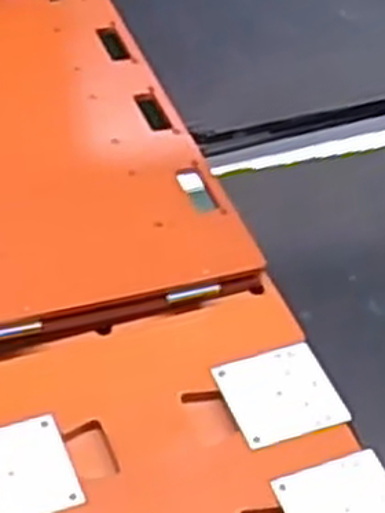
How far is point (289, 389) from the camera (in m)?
0.43
